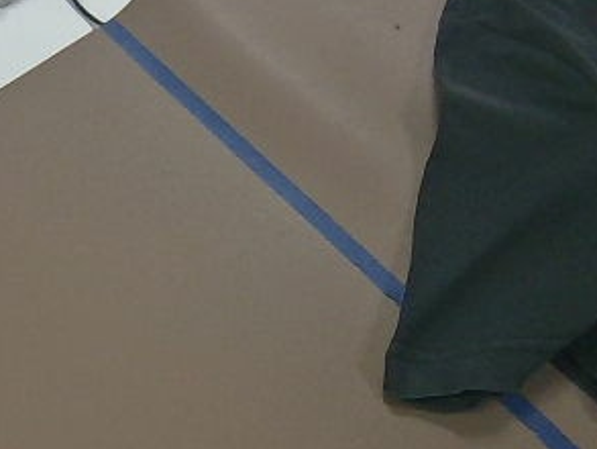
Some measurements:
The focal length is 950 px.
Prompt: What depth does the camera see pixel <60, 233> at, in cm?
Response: 47.3 cm or so.

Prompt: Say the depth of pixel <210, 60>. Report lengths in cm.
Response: I'd estimate 53.5 cm.

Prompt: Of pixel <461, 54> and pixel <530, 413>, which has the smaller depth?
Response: It looks like pixel <530, 413> is nearer.

